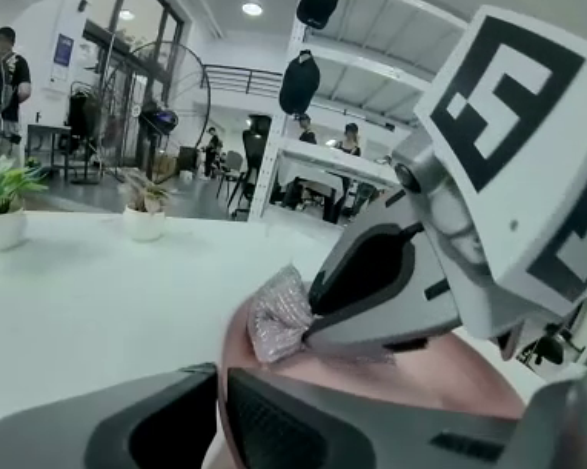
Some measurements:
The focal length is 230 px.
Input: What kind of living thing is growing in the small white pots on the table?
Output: Plants
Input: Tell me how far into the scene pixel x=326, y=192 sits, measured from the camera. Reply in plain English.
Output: In this image, the depth of pixel x=326, y=192 is roughly 232.3 cm.
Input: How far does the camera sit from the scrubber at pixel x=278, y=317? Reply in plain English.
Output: The scrubber at pixel x=278, y=317 has a depth from the camera of 15.7 cm.
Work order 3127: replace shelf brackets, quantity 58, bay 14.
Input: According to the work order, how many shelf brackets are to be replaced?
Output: 58 brackets
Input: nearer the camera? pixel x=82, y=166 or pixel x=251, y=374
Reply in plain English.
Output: When pixel x=82, y=166 and pixel x=251, y=374 are compared by distance to the camera, the closer is pixel x=251, y=374.
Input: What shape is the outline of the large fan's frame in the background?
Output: Round
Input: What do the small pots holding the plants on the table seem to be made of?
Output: White ceramic or plastic
